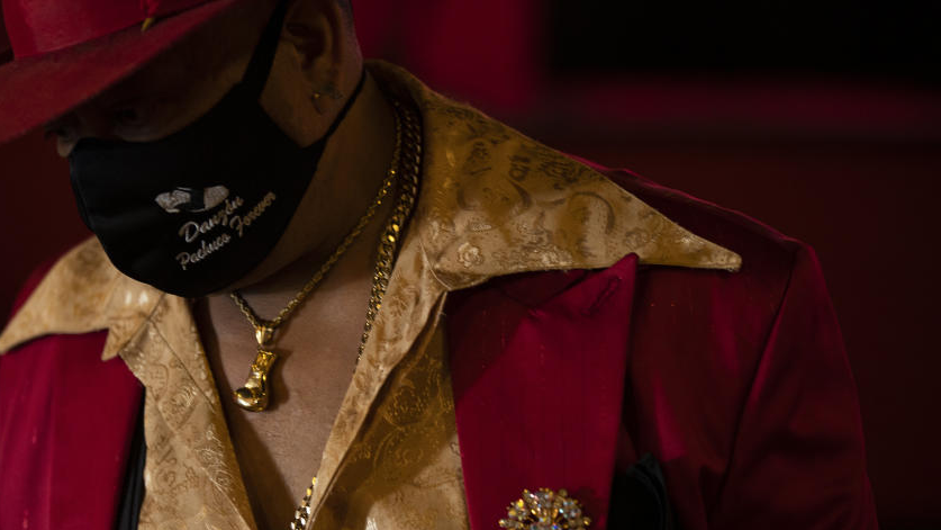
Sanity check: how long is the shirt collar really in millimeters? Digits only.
413
